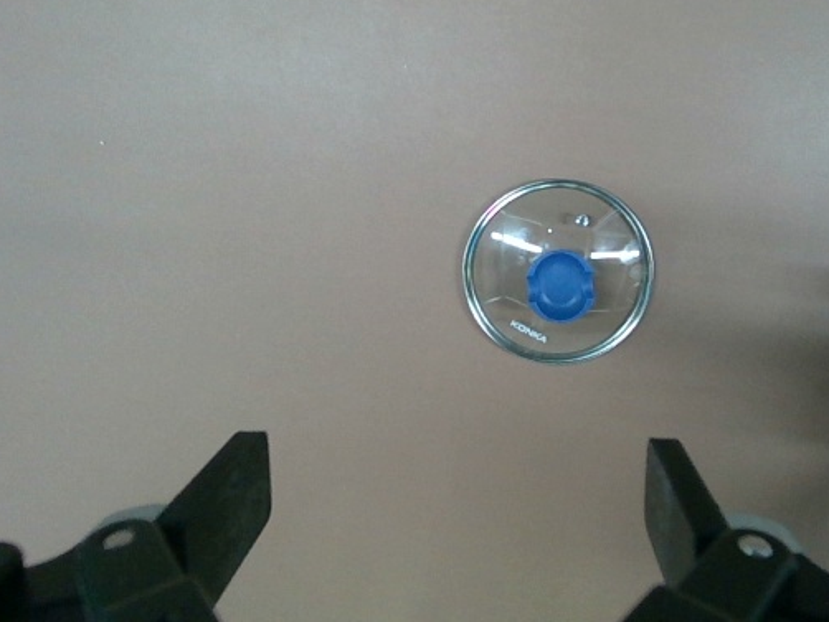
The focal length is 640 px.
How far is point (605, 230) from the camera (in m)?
0.583
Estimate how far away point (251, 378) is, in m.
0.611
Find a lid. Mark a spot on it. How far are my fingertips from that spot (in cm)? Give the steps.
Where the fingertips would meet: at (458, 474), depth ≈ 16.4 cm
Lid: at (557, 254), depth ≈ 53.7 cm
Forward = object depth - fingertip depth = 53.7 - 16.4 = 37.3 cm
Right of the fingertips ≈ 5.9 cm
Down from the fingertips ≈ -4.4 cm
Total distance = √(forward² + right² + down²) = √(37.3² + 5.9² + (-4.4)²) = 38.0 cm
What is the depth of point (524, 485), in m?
0.621
